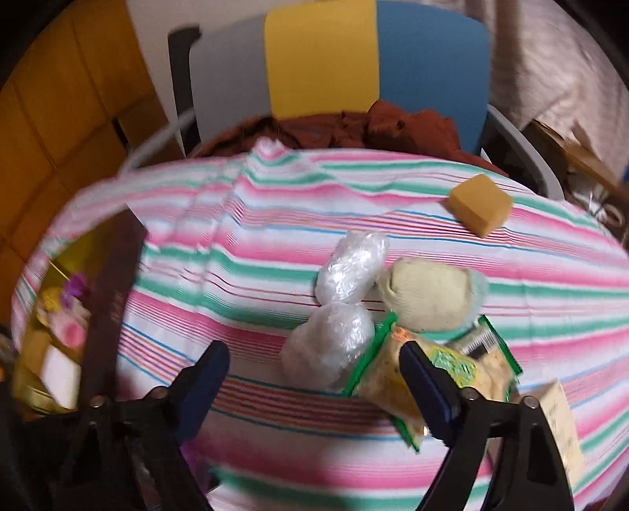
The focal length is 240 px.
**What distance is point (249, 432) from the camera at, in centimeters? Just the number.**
14.3

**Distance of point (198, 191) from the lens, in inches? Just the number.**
12.4

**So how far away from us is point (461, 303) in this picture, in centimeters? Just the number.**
13.6

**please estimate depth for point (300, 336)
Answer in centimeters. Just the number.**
15.5

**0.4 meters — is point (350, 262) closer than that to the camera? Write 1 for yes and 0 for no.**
1

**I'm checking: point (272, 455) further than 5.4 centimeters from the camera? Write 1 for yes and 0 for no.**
1

